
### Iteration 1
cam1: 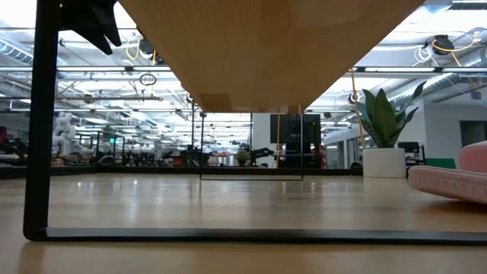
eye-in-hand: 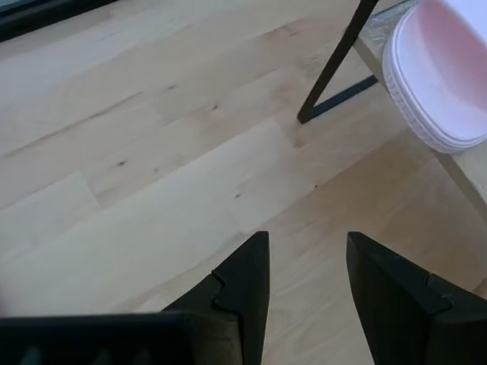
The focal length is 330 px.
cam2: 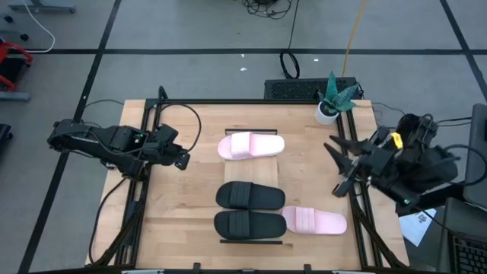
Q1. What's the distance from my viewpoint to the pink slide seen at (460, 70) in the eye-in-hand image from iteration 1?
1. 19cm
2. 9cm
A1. 1.

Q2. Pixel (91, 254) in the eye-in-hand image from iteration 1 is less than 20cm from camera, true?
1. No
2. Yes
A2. 1.


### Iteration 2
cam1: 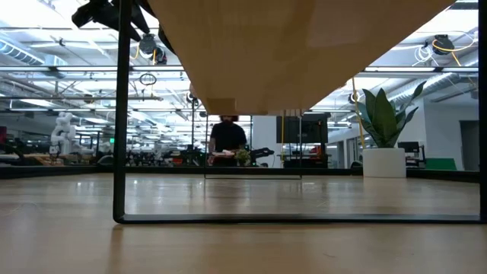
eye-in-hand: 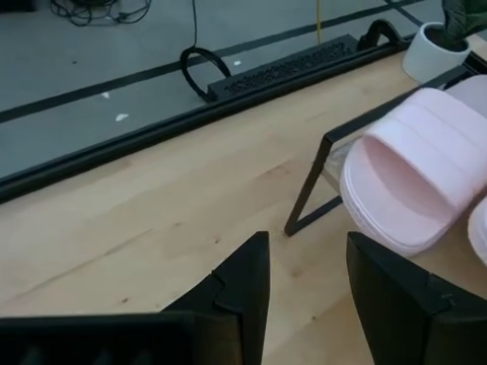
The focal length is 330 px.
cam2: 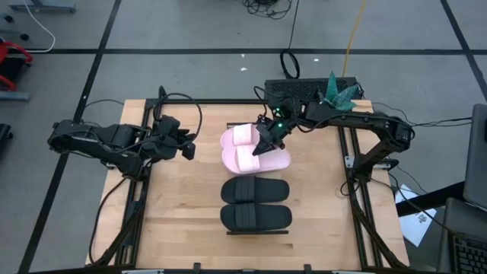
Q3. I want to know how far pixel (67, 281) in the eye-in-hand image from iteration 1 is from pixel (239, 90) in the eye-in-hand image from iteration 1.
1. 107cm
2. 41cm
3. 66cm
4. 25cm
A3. 4.

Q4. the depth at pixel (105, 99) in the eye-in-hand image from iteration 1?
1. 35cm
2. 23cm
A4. 1.

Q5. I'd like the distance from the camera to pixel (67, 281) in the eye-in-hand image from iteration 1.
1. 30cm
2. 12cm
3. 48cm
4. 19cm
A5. 1.

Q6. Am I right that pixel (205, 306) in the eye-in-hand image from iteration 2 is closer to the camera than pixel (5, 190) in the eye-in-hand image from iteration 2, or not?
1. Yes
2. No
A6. 1.

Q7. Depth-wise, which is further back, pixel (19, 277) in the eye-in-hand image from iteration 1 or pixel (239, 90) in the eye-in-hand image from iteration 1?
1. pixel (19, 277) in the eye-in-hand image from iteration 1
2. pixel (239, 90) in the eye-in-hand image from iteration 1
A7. 2.

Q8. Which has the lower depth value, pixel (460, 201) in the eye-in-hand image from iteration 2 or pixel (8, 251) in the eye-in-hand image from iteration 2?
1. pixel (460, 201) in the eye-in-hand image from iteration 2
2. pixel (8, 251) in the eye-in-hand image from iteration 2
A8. 1.

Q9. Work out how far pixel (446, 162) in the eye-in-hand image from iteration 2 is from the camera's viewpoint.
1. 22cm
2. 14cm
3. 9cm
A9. 1.

